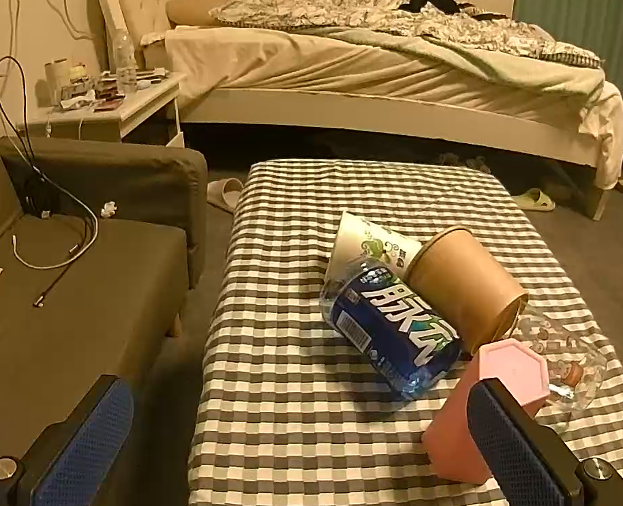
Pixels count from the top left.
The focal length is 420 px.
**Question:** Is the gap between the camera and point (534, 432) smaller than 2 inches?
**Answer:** nope

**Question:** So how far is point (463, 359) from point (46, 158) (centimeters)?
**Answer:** About 93.0 centimeters, straight-line.

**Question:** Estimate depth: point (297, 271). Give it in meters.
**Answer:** 0.422 meters.

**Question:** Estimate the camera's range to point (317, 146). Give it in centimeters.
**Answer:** 170.0 centimeters.

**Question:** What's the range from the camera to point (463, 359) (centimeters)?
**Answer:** It's 34.1 centimeters away.

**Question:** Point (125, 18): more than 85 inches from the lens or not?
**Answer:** nope

